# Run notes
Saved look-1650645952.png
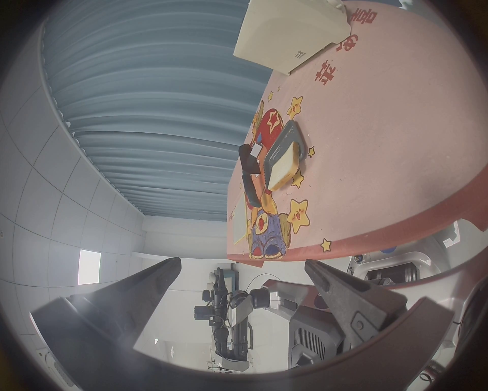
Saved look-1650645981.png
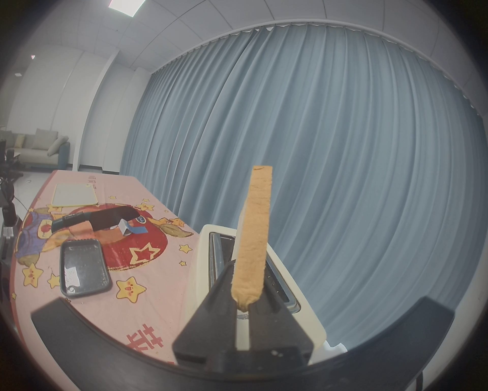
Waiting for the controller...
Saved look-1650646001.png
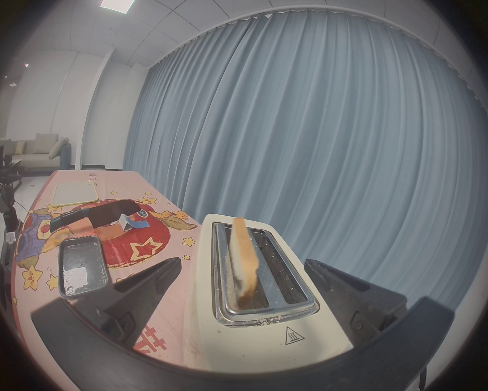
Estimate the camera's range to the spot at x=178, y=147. 1.31 metres.
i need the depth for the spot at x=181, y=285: 0.22 metres.
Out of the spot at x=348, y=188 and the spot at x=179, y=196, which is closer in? The spot at x=348, y=188.
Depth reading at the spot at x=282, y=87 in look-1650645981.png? 0.83 metres.
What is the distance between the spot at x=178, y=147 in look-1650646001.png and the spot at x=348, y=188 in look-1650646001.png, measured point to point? 1.57 metres.
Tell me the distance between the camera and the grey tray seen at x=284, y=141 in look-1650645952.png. 0.30 metres.
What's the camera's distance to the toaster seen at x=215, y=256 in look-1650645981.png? 0.16 metres.
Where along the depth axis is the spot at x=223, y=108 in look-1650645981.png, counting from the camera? 1.07 metres.
